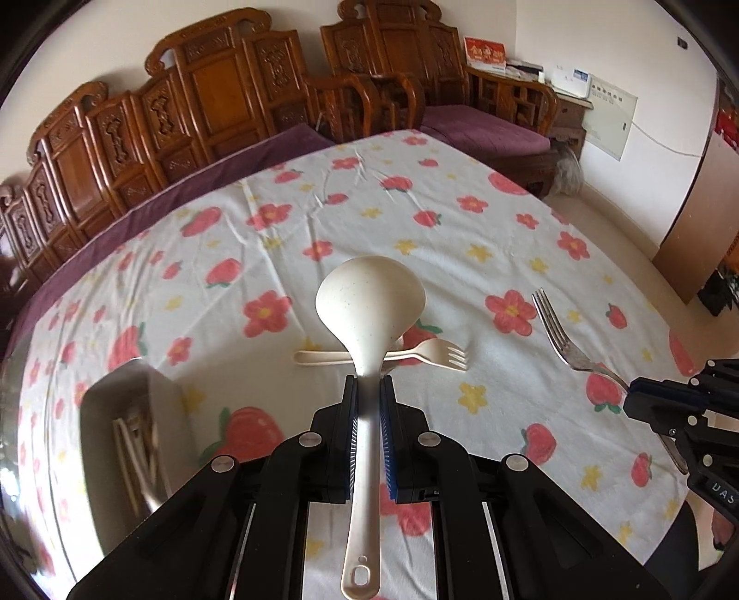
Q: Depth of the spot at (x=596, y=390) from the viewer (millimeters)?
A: In this image, the depth of the spot at (x=596, y=390) is roughly 195 millimeters.
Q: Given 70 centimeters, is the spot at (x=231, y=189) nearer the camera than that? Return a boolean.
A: true
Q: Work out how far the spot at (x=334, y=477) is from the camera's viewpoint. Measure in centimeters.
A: Looking through the camera, the spot at (x=334, y=477) is about 6.9 centimeters away.
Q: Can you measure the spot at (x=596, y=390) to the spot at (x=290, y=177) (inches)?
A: Measured in 3D, the distance from the spot at (x=596, y=390) to the spot at (x=290, y=177) is 20.9 inches.
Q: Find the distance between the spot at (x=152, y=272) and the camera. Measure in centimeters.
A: Relative to the camera, the spot at (x=152, y=272) sits at a depth of 34.1 centimeters.
